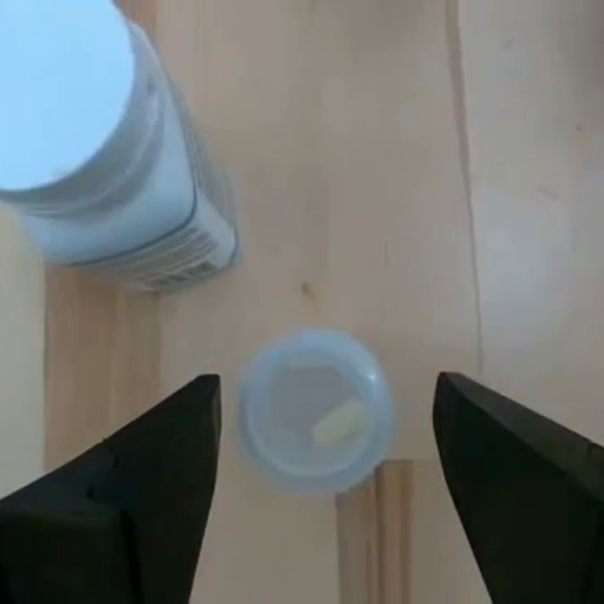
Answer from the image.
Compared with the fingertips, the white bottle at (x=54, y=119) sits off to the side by 0.048 meters to the left.
